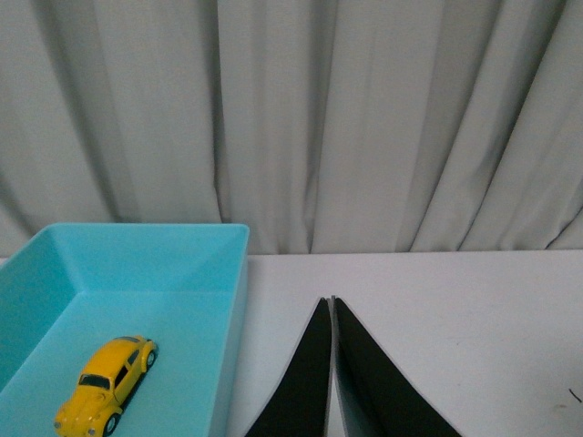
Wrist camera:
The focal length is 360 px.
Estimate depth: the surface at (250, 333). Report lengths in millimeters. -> 411 mm
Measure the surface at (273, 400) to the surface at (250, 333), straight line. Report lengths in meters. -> 0.362 m
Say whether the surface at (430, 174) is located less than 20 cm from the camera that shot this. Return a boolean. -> false
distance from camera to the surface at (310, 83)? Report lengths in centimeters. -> 39.9 cm
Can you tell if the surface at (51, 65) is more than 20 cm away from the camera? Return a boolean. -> true
